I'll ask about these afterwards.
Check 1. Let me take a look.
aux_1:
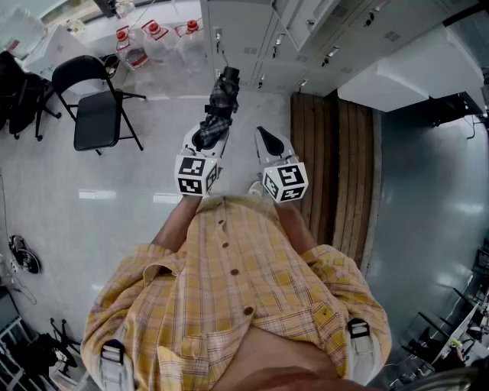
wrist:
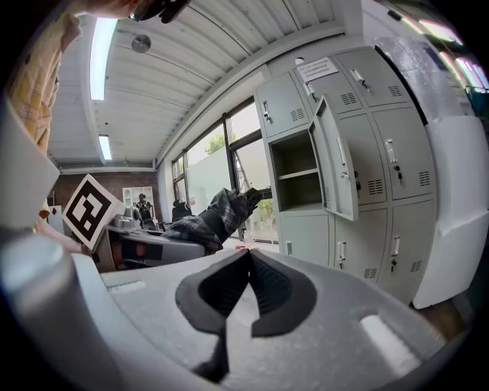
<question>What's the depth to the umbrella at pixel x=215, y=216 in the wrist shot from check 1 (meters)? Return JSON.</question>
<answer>{"estimate_m": 0.176}</answer>
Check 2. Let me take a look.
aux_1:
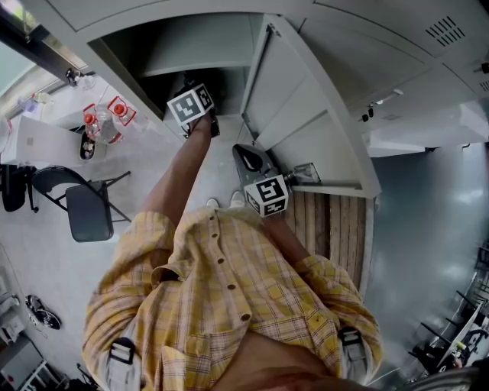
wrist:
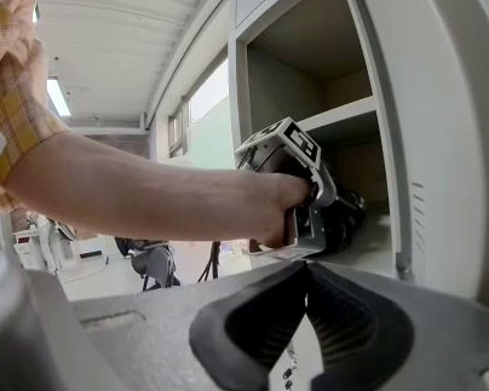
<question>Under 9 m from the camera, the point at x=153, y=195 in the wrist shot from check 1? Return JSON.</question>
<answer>{"estimate": true}</answer>
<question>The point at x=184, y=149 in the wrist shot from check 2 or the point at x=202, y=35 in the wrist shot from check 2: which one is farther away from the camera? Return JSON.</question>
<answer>{"estimate": "point at x=184, y=149 in the wrist shot from check 2"}</answer>
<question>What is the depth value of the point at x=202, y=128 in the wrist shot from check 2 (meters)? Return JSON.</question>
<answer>{"estimate_m": 2.466}</answer>
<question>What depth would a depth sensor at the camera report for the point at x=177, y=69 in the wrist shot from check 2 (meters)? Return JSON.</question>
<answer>{"estimate_m": 2.282}</answer>
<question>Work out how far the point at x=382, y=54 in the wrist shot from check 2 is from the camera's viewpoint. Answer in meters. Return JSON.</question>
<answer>{"estimate_m": 0.113}</answer>
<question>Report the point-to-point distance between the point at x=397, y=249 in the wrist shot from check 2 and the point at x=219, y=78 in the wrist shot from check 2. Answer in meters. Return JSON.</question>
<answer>{"estimate_m": 2.522}</answer>
